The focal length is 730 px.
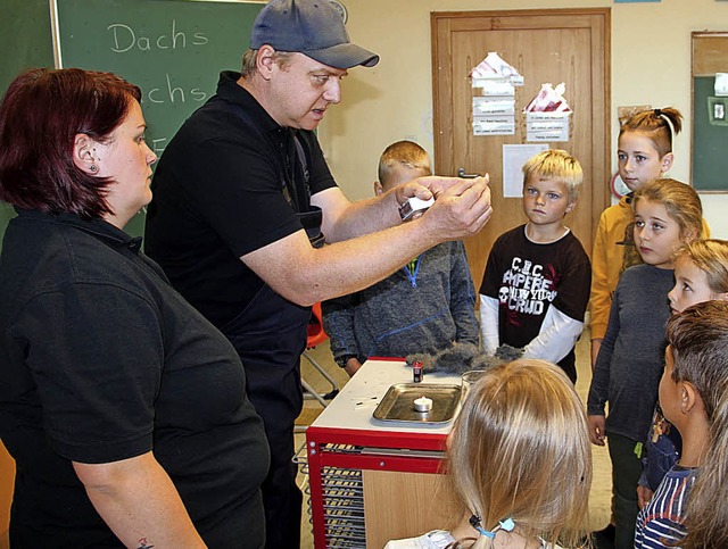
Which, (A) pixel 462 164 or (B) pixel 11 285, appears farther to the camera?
(A) pixel 462 164

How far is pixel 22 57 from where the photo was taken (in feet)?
8.50

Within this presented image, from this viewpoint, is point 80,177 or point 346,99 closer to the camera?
point 80,177

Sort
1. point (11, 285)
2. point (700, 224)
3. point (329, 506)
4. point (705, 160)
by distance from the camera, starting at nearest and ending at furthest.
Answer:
point (11, 285), point (329, 506), point (700, 224), point (705, 160)

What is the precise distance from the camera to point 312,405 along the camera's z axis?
3.95 meters

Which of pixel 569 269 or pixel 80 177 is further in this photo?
pixel 569 269

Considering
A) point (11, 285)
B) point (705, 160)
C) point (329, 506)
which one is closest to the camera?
point (11, 285)

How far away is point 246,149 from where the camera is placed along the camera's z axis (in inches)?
59.4

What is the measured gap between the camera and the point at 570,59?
16.9 ft

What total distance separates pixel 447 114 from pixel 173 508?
4.56 metres

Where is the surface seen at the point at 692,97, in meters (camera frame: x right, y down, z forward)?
(2.26, -1.22, 5.05)

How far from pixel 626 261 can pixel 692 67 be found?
322 cm

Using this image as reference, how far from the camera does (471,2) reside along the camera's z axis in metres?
5.14

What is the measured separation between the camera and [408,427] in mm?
1620

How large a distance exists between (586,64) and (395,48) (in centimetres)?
135

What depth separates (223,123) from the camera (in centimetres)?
156

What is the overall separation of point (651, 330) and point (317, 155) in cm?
104

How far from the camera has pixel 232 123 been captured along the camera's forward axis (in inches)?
61.9

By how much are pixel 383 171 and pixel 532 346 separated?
0.79 m

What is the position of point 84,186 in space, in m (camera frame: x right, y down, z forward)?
(-0.41, -0.13, 1.07)

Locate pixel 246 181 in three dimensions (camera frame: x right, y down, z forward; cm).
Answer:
(-23, -19, 146)

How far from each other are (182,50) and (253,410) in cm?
230

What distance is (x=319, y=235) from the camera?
1.84 metres
